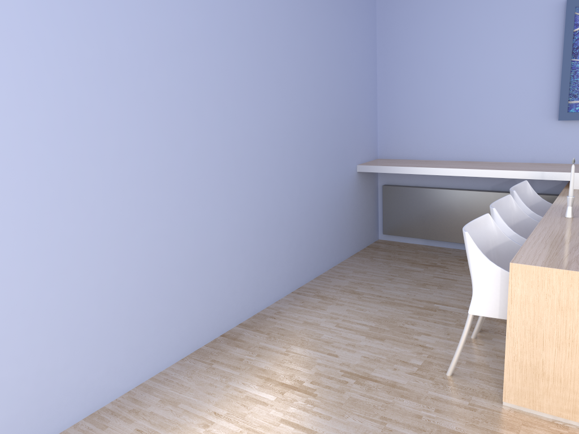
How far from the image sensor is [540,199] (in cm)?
371

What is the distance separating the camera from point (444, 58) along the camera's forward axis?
445cm

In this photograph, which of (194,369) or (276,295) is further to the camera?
(276,295)

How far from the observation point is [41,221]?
7.22 ft

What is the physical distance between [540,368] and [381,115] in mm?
3134

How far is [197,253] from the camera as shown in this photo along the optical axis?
9.91 feet

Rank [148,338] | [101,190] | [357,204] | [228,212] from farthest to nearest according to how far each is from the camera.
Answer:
[357,204]
[228,212]
[148,338]
[101,190]

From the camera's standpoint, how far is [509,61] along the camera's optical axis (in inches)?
164

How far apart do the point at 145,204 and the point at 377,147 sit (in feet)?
9.55

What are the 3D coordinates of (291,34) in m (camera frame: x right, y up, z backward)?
(0.01, 1.32, -3.62)

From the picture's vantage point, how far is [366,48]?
4.60 meters

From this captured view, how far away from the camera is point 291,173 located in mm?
3775

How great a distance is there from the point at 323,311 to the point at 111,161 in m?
1.81

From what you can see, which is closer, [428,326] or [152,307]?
[152,307]

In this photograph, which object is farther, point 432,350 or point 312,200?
point 312,200

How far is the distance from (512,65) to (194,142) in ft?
9.27

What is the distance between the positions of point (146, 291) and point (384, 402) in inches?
53.8

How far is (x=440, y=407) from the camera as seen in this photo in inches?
94.9

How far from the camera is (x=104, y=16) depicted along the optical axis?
236 centimetres

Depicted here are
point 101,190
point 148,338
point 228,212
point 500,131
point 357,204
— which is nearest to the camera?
point 101,190

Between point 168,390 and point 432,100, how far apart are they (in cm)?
338

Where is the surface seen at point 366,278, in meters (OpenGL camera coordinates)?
(0.63, -0.51, -4.12)

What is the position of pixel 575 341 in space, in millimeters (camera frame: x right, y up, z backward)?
(1228, -535, -2150)
